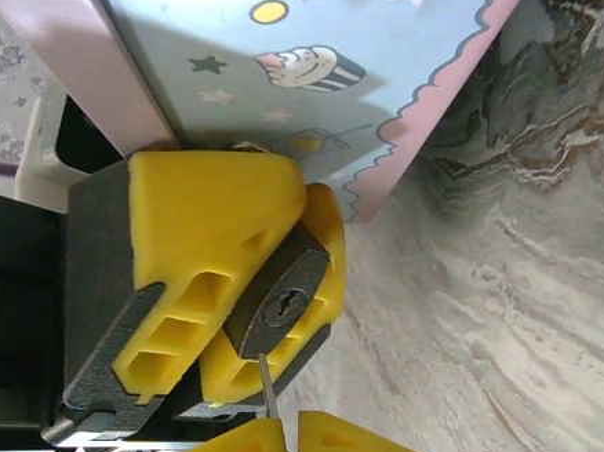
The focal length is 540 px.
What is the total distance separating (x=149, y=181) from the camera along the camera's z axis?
0.117 m

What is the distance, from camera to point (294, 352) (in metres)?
0.144

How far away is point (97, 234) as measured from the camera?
0.409ft

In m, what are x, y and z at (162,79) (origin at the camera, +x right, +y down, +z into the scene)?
(-0.026, -0.027, 0.099)

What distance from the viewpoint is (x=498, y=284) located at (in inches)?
6.35

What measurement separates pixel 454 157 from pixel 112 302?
121 millimetres

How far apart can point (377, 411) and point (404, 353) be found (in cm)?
5.8

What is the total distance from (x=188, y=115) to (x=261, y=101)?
17 mm

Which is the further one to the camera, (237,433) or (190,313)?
(190,313)

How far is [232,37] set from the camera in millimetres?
87

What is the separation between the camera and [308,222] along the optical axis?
0.123 metres

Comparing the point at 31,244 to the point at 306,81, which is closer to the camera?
the point at 306,81

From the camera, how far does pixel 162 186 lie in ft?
0.380

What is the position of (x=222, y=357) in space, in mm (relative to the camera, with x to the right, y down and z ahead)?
(-20, 33, 132)

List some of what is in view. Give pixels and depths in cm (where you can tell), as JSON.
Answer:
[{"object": "padlock", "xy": [284, 299], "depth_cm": 12.1}, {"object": "key", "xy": [269, 396]}]

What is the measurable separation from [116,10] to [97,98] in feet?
0.082

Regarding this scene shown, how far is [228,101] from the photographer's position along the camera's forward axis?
106mm

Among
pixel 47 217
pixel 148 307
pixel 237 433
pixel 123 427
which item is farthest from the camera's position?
pixel 47 217
